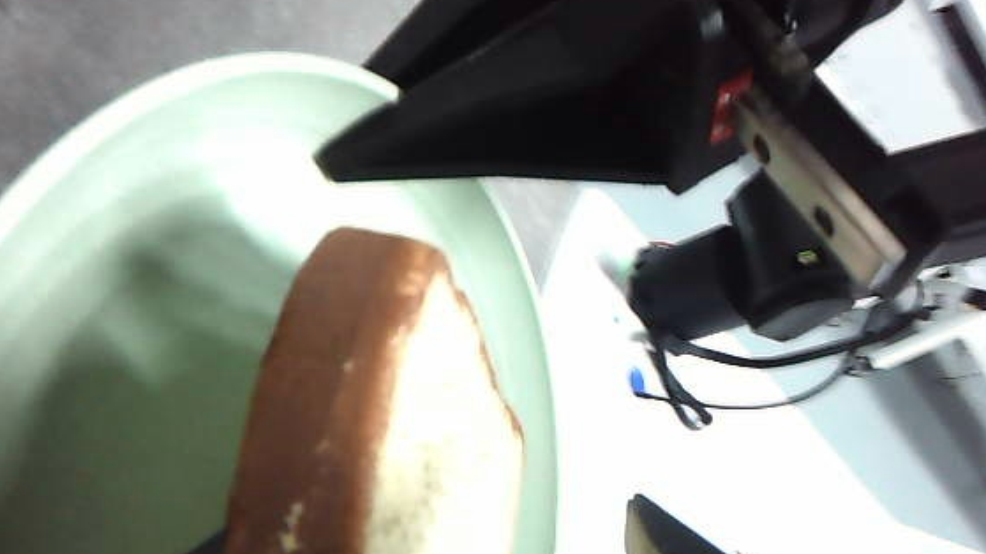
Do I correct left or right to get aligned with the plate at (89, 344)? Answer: I'm going with left.
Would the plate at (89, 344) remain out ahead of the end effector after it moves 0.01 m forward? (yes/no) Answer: Yes.
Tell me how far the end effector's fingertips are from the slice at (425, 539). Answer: roughly 26 mm
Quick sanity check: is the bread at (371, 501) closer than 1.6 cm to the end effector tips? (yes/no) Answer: No.
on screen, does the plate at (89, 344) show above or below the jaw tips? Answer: The plate at (89, 344) appears above the jaw tips in the image.
